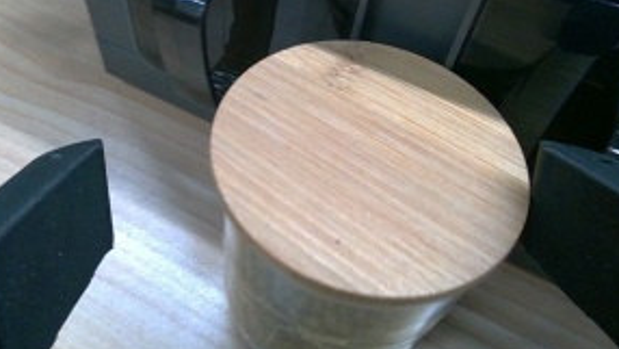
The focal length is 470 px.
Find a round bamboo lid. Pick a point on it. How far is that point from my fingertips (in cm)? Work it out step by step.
Where the fingertips would meet: pixel (311, 162), depth ~ 11.2 cm
Round bamboo lid: pixel (369, 165), depth ~ 9.7 cm
Forward = object depth - fingertip depth = 9.7 - 11.2 = -1.5 cm
Right of the fingertips ~ 1.0 cm
Down from the fingertips ~ 0.0 cm
Straight-line distance = sqrt(forward**2 + right**2 + down**2) = sqrt((-1.5)**2 + 1.0**2 + 0.0**2) = 1.8 cm
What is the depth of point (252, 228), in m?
0.09
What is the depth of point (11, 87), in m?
0.22
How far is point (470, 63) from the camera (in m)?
0.11
